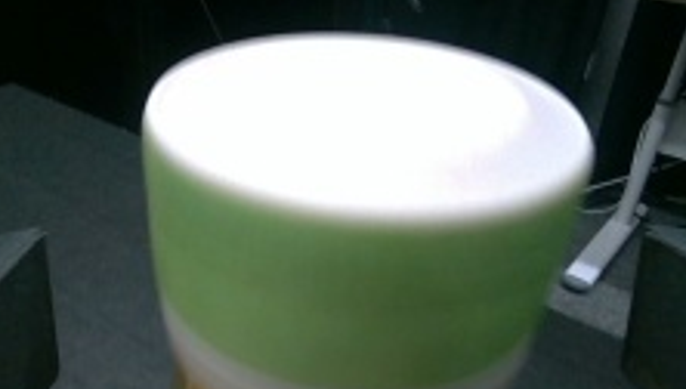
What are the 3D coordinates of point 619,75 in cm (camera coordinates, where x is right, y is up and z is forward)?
(76.5, 33.1, 196.1)

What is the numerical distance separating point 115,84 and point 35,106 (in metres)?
1.113

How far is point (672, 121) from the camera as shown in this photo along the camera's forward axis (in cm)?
177.5

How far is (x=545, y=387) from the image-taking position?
0.222m

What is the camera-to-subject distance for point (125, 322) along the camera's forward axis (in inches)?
8.89

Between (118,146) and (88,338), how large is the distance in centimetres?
14.3

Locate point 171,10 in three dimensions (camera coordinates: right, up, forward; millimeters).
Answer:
(-359, 384, 1382)

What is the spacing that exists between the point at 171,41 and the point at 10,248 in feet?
4.634

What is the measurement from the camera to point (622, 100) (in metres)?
1.988

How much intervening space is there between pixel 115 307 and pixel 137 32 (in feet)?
4.047

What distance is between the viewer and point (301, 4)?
1471mm

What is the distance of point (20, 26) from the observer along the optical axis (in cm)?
120.4

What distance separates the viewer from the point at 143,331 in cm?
22.3

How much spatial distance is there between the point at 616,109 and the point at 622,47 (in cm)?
17.8

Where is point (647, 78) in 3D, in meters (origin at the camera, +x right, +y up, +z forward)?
(0.826, 0.316, 1.930)

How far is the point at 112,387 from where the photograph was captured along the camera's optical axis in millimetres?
201

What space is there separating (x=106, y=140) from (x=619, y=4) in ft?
6.123

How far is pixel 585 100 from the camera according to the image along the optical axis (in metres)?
2.066
